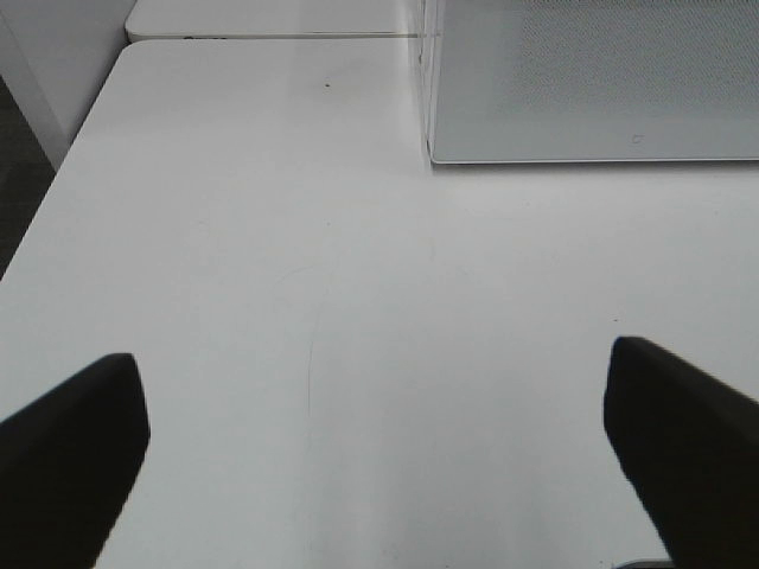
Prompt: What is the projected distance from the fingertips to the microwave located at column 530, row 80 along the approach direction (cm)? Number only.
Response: 38.0

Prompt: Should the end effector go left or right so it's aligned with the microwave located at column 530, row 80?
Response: right

